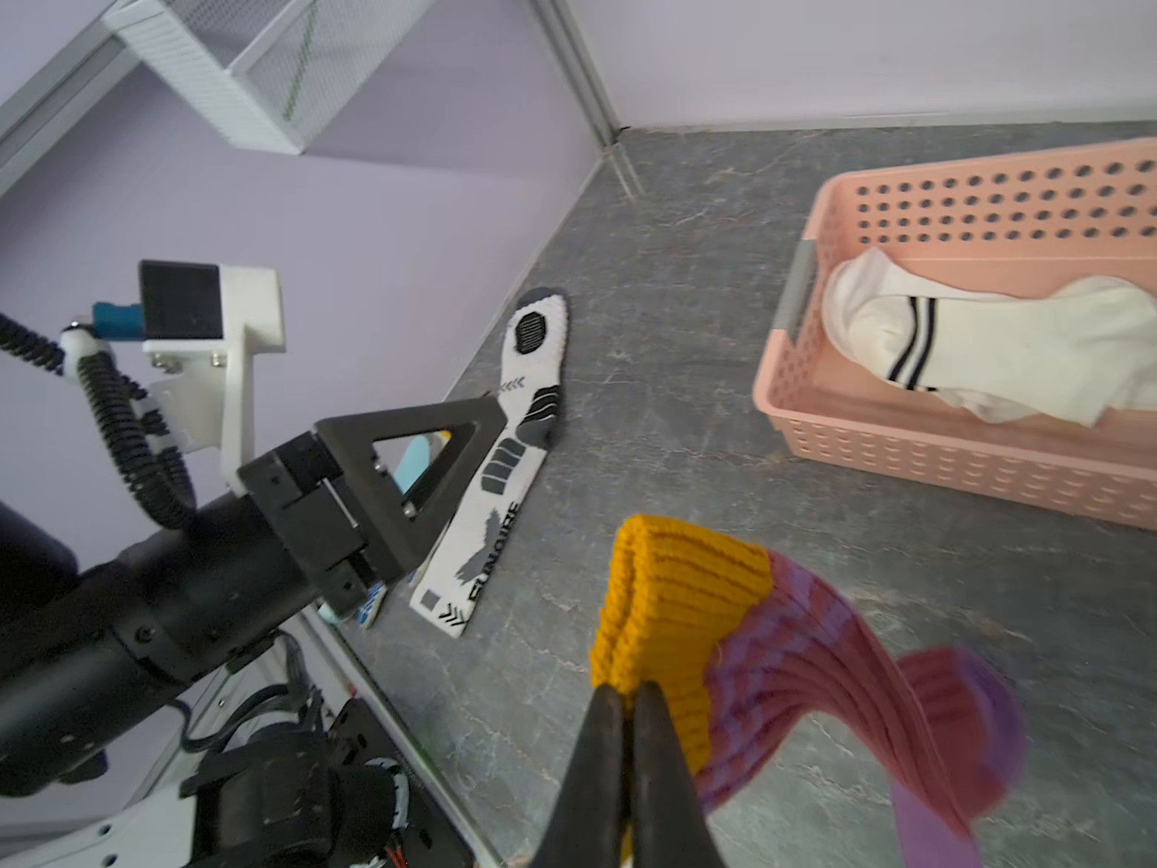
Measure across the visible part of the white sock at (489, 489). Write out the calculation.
True size ≈ 36.0 cm
Edge pixels: (441, 628), (560, 292)
Size in pixels = √((560 − 441)² + (628 − 292)²) = 356 px
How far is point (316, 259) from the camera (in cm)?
52.6
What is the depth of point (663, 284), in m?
0.550
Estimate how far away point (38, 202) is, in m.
0.382
